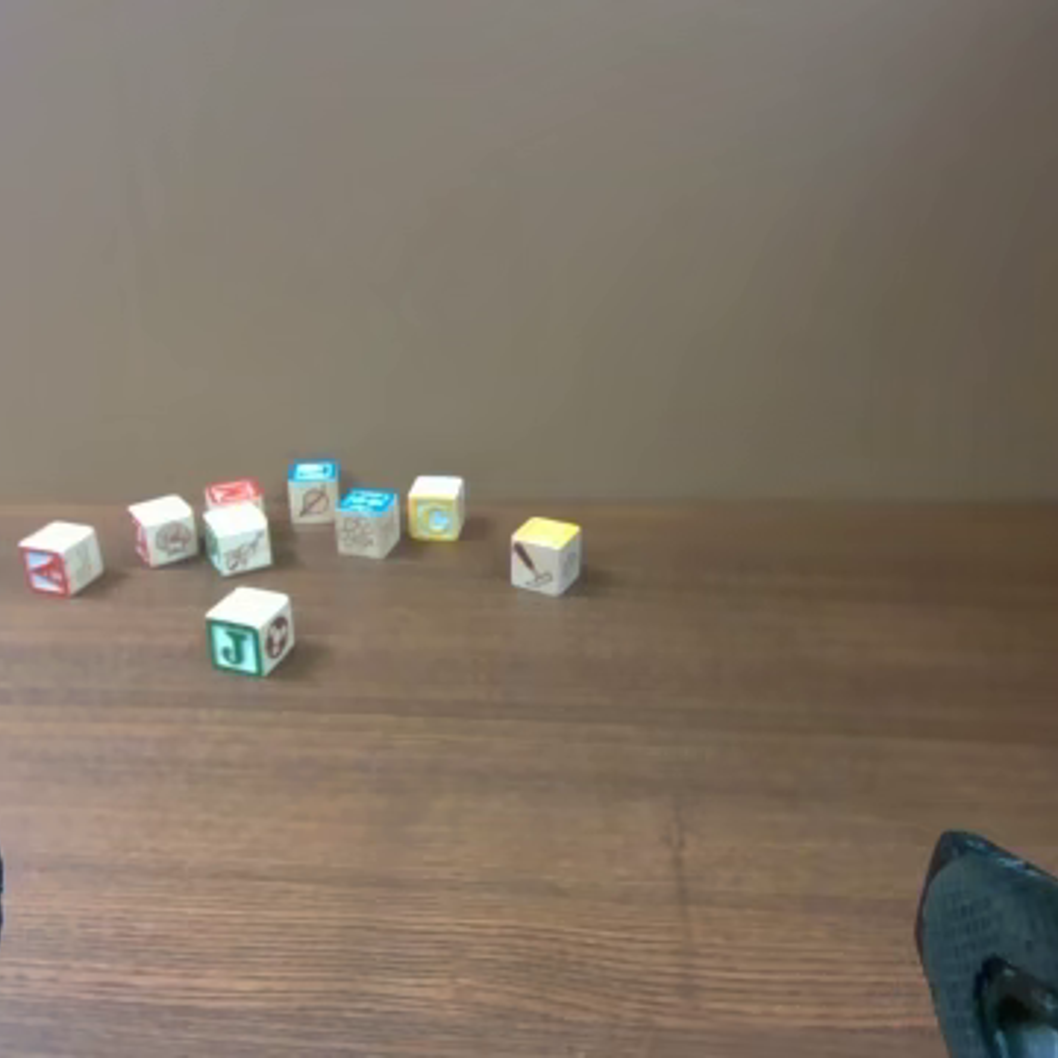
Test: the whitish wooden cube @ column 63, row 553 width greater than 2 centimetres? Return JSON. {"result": true}
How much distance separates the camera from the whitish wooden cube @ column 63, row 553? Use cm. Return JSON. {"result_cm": 52.4}
